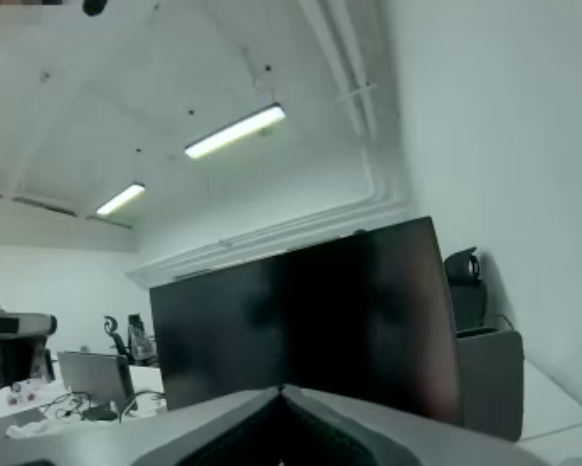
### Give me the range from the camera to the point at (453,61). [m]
about 0.88 m

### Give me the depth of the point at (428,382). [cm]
about 29 cm

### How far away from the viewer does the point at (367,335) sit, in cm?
about 34 cm

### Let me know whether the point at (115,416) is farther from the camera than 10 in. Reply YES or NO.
YES

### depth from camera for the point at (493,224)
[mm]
about 957 mm

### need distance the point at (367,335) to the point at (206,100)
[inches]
about 118 in

